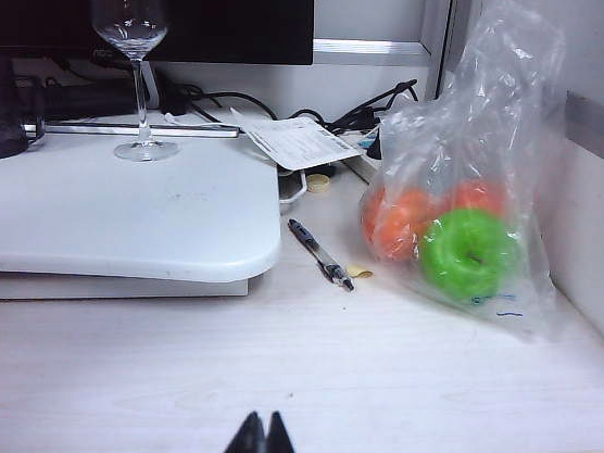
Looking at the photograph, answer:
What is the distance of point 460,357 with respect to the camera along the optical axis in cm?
37.8

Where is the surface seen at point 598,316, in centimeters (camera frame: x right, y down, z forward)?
(24.8, 7.5, 41.1)

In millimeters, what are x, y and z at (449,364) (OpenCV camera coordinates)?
(111, 104, 370)

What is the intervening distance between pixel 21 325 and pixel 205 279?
0.496ft

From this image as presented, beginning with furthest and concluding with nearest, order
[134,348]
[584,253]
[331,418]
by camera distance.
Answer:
[584,253] → [134,348] → [331,418]

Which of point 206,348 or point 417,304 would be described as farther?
point 417,304

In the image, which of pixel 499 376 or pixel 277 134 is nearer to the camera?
pixel 499 376

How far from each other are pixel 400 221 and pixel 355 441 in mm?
201

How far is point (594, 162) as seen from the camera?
41.6cm

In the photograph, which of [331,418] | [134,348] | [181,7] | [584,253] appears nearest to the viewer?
[331,418]

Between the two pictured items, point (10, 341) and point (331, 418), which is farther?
point (10, 341)

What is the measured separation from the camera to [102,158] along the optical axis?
571mm

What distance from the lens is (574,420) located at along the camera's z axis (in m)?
0.33

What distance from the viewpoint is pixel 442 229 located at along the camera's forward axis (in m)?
0.42

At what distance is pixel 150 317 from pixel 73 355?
63 mm

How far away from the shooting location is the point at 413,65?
0.77 metres

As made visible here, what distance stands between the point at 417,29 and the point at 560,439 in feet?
2.11

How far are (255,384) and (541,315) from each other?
23.2 centimetres

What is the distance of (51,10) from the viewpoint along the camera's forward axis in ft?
2.05

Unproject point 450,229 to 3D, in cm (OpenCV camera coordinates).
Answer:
(12.5, 0.3, 41.5)

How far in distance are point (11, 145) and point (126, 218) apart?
0.743ft

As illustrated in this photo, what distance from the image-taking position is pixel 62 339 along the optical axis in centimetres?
38.0

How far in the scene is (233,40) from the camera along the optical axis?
0.64 m
